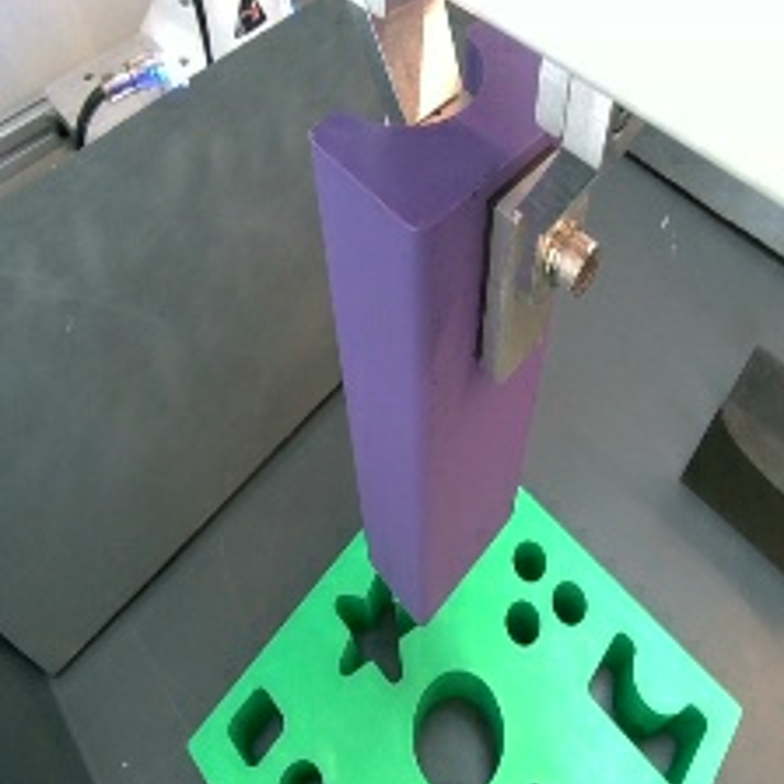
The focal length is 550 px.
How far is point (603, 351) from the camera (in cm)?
49.2
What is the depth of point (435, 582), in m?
0.220
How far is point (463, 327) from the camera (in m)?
0.139
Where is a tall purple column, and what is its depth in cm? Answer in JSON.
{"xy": [428, 355], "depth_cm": 13.4}
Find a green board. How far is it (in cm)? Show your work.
Position in the image: (684, 782)
Opposite edges: (243, 677), (712, 677)
Apparent span = 712 − 243 = 469 px
True span ≈ 28.0 cm
Depth = focal length × true span ÷ apparent span = 550 × 28.0 ÷ 469 = 32.8 cm
